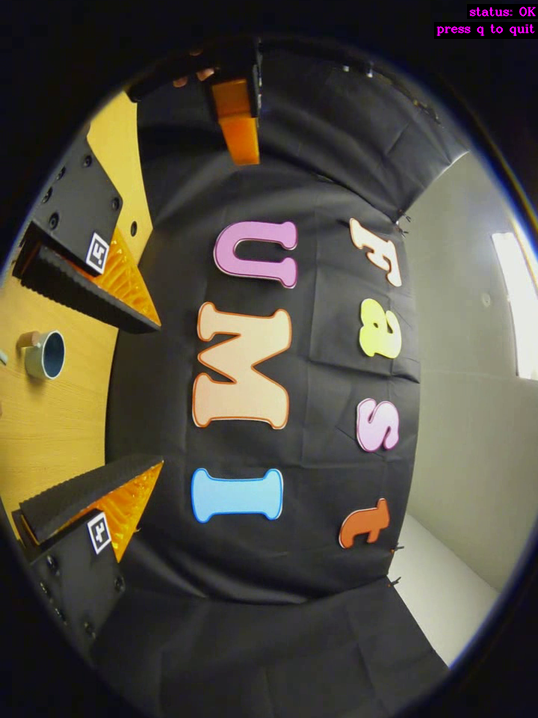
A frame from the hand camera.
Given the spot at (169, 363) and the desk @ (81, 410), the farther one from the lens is the spot at (169, 363).
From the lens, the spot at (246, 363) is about 704 millimetres away.
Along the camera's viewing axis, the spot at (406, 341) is 882 millimetres out.
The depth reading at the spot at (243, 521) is 613 millimetres.
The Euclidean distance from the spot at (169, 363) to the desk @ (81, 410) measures 327 millimetres.
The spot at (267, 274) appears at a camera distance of 724 millimetres.
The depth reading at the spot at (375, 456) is 829 millimetres.
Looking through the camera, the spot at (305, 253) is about 788 millimetres away.
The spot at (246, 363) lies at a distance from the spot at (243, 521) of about 495 millimetres.
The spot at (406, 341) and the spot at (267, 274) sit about 718 millimetres from each other.
